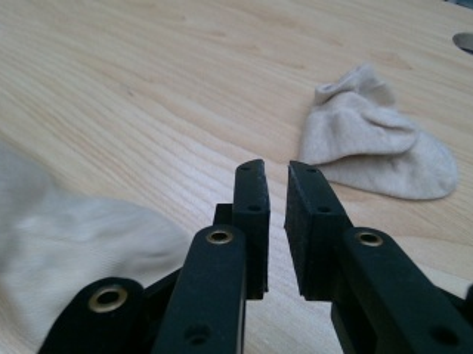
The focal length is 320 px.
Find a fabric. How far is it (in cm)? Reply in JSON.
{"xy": [374, 154], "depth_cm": 19.1}
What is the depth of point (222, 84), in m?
0.26
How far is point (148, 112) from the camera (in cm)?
23.2
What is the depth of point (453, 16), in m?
0.36
